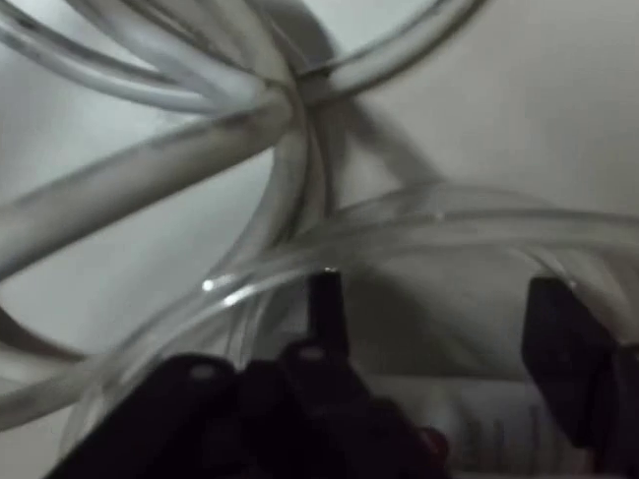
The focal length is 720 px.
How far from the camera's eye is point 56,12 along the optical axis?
6.95 inches

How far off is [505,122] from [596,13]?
0.100 ft

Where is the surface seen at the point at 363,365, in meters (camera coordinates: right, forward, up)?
(0.011, 0.181, -0.032)

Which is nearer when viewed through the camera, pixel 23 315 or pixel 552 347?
pixel 552 347

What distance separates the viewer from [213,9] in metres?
0.140

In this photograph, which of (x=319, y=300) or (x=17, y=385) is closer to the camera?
(x=319, y=300)

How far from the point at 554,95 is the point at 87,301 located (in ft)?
0.423

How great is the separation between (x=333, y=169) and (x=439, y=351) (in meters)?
0.052

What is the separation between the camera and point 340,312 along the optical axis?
0.475 feet

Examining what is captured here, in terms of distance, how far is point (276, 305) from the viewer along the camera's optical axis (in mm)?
178

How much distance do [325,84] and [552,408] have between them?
0.289ft

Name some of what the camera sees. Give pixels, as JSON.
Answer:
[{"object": "small white-labelled bottle", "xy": [512, 435]}]

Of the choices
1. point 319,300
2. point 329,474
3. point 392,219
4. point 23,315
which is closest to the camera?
point 329,474

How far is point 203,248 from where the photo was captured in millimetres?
185

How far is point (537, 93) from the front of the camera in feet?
0.552

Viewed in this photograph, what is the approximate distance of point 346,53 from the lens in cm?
17.1

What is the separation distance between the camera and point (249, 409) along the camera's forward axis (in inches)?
4.61

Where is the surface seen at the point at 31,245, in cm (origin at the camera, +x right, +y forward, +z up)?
(-3.8, 9.3, -0.1)
